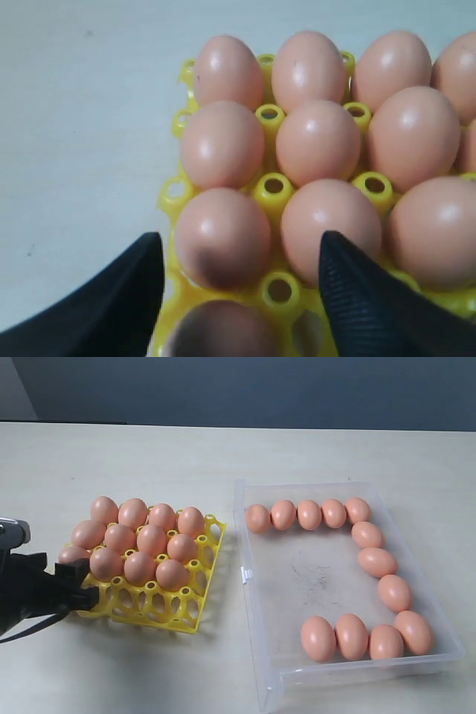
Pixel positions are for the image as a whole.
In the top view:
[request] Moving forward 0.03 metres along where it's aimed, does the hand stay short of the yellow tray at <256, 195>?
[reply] yes
